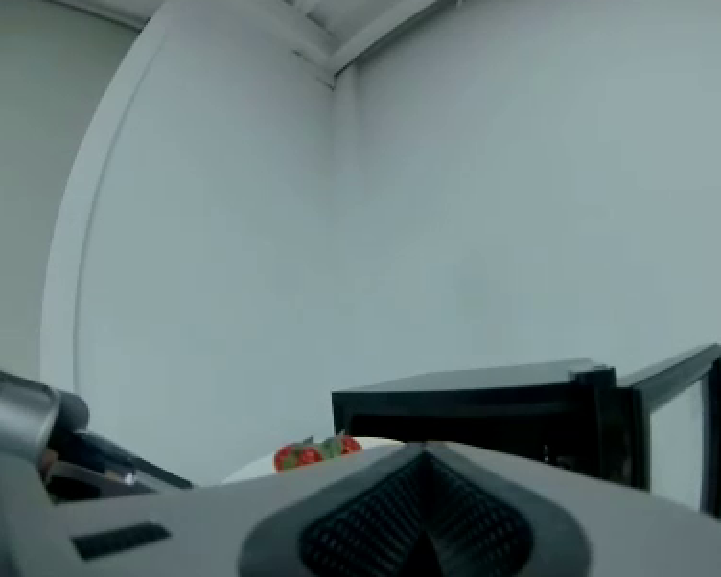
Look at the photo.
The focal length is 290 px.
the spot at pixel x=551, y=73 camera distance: 0.744 m.
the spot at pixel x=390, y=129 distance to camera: 1.231 m.
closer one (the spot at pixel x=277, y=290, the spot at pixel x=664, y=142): The spot at pixel x=664, y=142.
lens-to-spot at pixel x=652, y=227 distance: 0.522 m.
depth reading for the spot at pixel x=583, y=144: 0.667 m.
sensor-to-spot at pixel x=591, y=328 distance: 0.620 m.
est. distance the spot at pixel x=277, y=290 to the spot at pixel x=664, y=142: 1.378 m.
